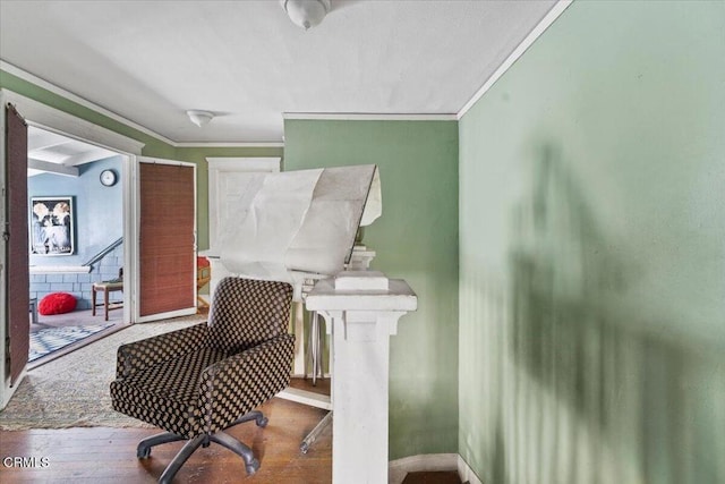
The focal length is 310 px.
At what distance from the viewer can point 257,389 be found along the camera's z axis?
166 cm

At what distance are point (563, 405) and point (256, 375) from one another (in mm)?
1458

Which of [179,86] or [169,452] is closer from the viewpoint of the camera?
[169,452]

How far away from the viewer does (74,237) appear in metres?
5.00

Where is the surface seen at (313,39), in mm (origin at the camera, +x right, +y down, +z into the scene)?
(-264, -1087, 1685)

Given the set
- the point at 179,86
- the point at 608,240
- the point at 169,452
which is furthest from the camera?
the point at 179,86

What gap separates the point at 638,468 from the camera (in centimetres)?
100

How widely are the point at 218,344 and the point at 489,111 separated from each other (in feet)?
7.74

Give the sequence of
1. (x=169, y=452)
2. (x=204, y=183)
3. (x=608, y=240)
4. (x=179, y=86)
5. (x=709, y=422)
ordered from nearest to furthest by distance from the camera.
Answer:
1. (x=709, y=422)
2. (x=608, y=240)
3. (x=169, y=452)
4. (x=179, y=86)
5. (x=204, y=183)

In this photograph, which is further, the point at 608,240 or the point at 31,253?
the point at 31,253

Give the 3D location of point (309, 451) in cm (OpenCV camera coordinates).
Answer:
(-31, 121, 182)

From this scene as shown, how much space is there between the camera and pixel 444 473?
265 cm

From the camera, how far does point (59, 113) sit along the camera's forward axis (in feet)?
8.29

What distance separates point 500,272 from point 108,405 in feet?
9.18

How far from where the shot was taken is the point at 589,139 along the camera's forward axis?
3.97ft

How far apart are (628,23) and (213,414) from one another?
2208mm

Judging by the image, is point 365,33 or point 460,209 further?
point 460,209

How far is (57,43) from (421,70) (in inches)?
85.6

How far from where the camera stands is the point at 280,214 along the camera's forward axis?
5.16 feet

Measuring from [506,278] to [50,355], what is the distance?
3.98 m

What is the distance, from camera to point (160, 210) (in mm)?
3854

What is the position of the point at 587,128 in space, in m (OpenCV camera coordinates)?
(0.87, -0.44, 1.22)

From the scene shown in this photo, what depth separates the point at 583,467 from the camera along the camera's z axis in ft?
4.05
